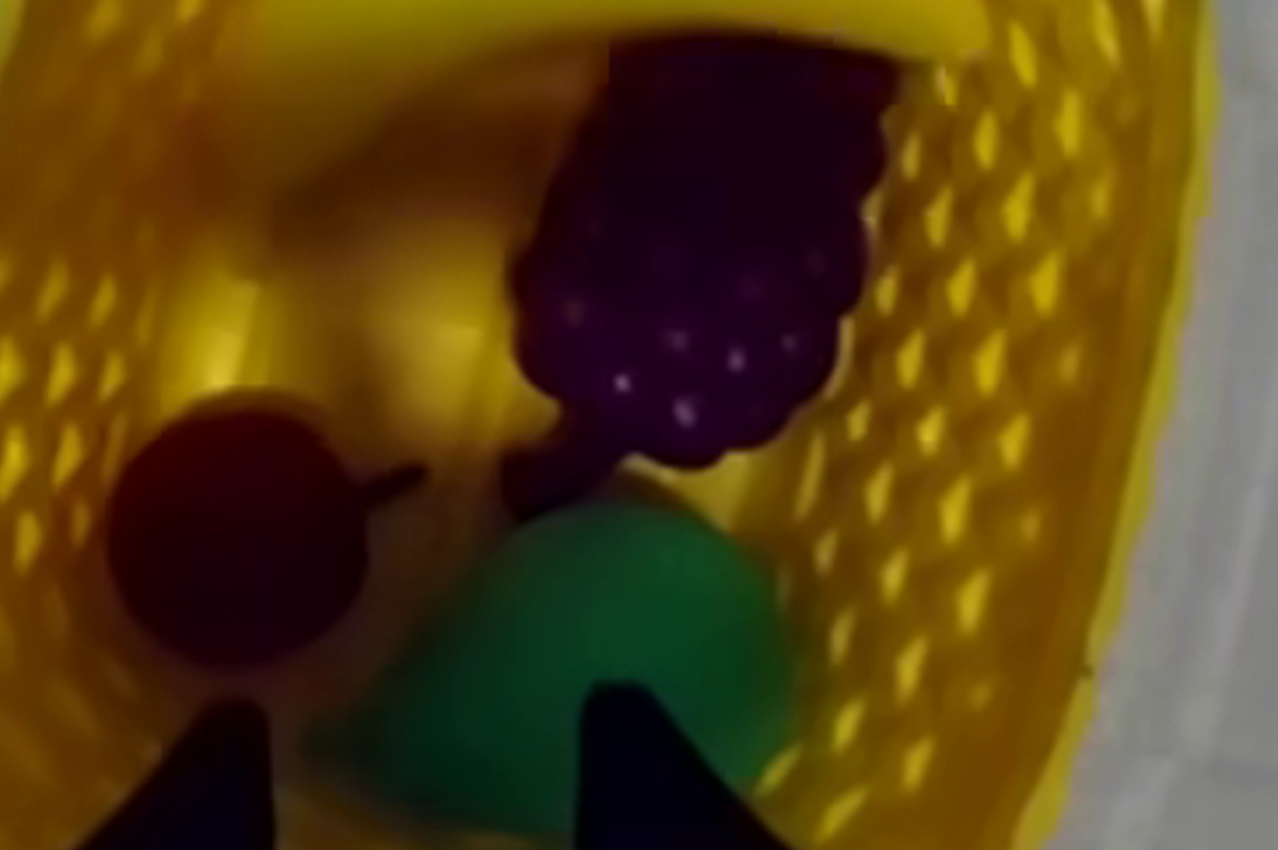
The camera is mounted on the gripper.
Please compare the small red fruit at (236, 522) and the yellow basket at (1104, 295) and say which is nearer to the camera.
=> yellow basket
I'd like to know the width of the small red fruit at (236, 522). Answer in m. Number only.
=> 0.051
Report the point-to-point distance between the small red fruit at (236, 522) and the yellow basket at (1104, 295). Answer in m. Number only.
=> 0.158
